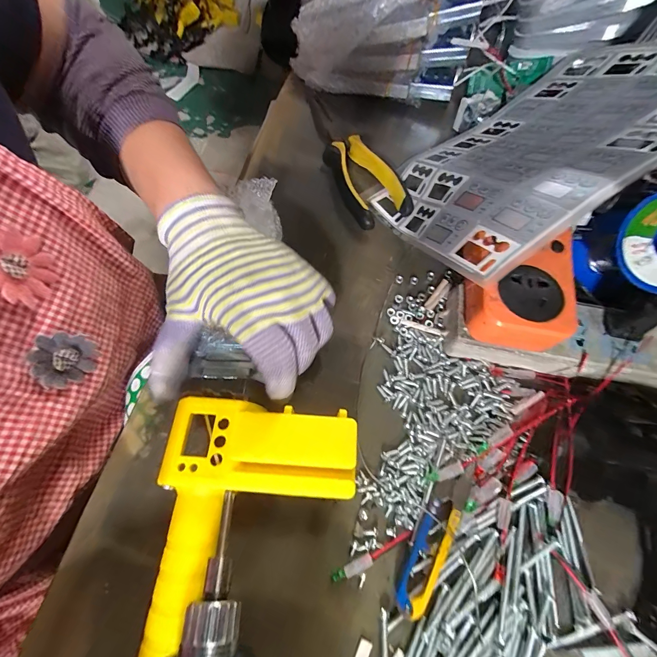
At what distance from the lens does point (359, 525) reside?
0.709ft

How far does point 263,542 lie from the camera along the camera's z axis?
198mm

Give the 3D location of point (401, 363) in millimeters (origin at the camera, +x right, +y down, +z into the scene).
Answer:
(58, 28, 256)

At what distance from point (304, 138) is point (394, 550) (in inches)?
15.17

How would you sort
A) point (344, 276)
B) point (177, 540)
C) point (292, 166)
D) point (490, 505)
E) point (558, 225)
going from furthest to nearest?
point (292, 166)
point (344, 276)
point (490, 505)
point (558, 225)
point (177, 540)

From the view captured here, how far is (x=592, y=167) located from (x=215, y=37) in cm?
196.9

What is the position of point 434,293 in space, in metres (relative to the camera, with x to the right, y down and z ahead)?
(0.093, -0.031, 0.279)

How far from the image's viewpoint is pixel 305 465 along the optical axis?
18.4cm

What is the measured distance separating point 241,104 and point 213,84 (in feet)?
0.449

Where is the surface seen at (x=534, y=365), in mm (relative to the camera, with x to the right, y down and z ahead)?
(156, 28, 243)

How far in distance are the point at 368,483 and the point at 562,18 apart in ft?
1.607

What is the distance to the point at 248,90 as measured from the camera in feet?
4.842

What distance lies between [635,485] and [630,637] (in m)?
0.089

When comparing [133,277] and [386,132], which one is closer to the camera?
[133,277]

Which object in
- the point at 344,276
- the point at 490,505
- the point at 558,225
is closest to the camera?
the point at 558,225

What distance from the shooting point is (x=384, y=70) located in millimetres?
340

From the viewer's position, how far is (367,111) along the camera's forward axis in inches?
14.27

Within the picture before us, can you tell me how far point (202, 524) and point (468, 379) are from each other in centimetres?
20.7

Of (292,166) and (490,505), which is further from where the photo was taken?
(292,166)

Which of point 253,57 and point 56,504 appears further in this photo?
point 253,57

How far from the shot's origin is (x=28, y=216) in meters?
0.175

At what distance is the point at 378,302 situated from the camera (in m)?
0.280

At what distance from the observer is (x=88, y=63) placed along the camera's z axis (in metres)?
0.235
